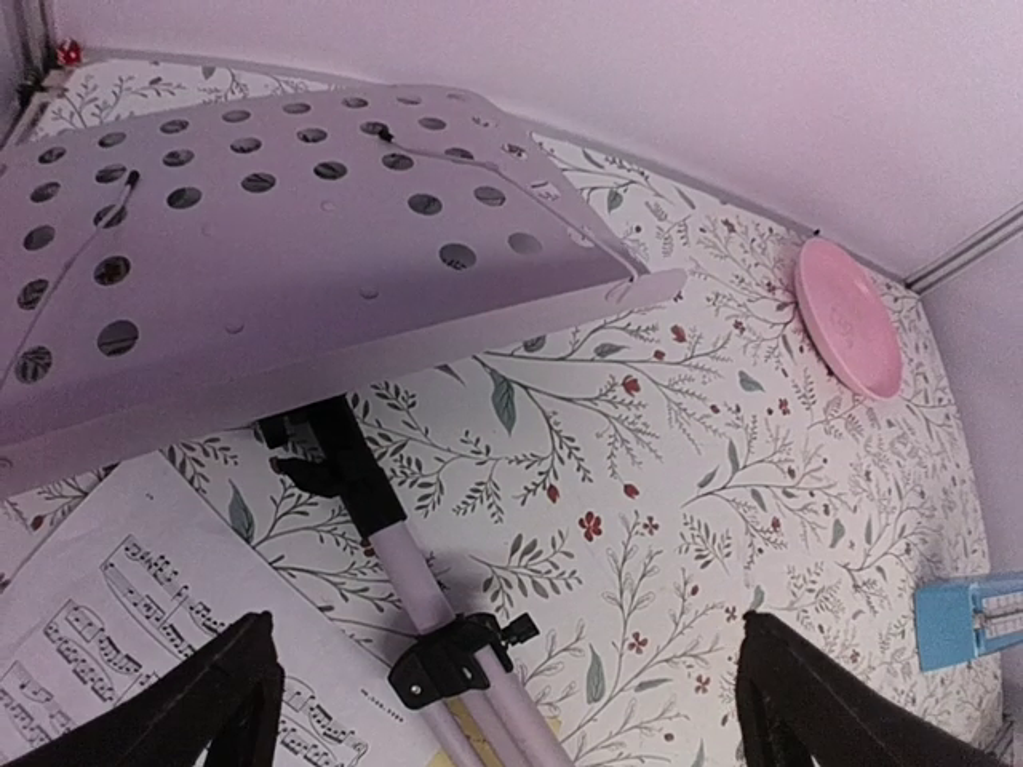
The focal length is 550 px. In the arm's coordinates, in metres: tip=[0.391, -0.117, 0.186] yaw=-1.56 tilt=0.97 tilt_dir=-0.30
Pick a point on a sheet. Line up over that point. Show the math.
Sheet: pixel (144, 576)
Spot straight below the gripper: (358, 630)
Gap right in the image ≈ -0.107 m
Gap up in the image ≈ 0.011 m
Image right, in the arm's axes = (cos(yaw), sin(yaw)) = (cos(-1.56), sin(-1.56)) = (0.011, -1.000)
Image up, in the arm's axes = (-sin(yaw), cos(yaw)) = (1.000, 0.011)
Move = gap right · image right + gap up · image up = -0.107 · (0.011, -1.000) + 0.011 · (1.000, 0.011) = (0.010, 0.107) m
Target = tip + move = (0.391, -0.117) + (0.010, 0.107) = (0.401, -0.010) m
Length of the move = √(0.010² + 0.107²) = 0.107 m
Already lined up (within 0.02 m)? 0.107 ≥ 0.02, so no
